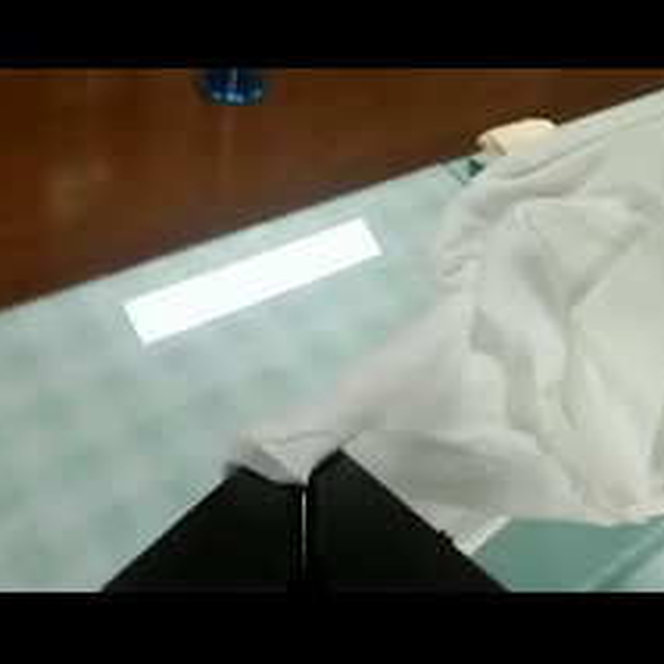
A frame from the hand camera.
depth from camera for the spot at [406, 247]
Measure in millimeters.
1056 millimeters
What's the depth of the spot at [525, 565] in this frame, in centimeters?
77.3 centimeters
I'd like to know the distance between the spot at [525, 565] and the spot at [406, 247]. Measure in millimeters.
467 millimeters
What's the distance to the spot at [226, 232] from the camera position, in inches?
41.8 inches
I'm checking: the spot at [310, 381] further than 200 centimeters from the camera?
no
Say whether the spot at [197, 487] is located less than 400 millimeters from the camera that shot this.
no
